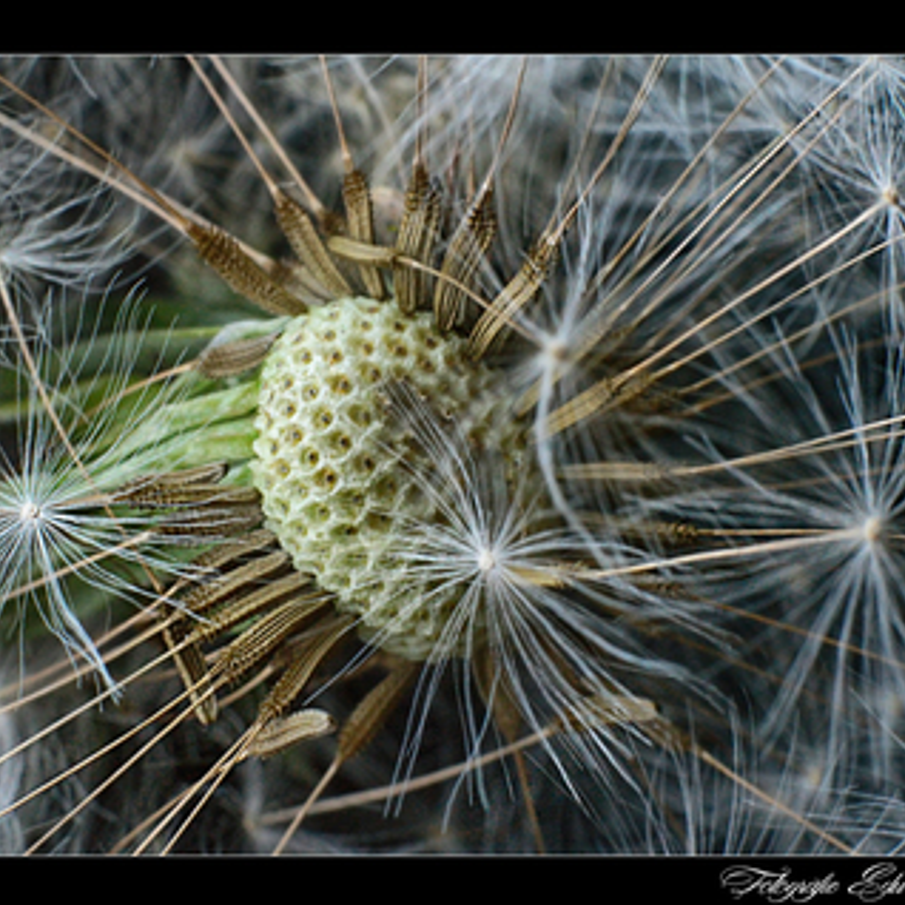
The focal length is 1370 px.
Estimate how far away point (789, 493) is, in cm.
4.4
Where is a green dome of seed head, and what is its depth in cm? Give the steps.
Position in the image: (365, 456)
Endpoints: (360, 300), (371, 638)
Span in the image = sqrt((371 - 360)^2 + (638 - 300)^2) = 338 px
Actual span: about 1.1 cm
Depth = focal length * actual span / span in the image = 1370 * 1.1 / 338 = 4.5 cm
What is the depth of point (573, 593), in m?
0.043
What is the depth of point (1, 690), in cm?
4.5
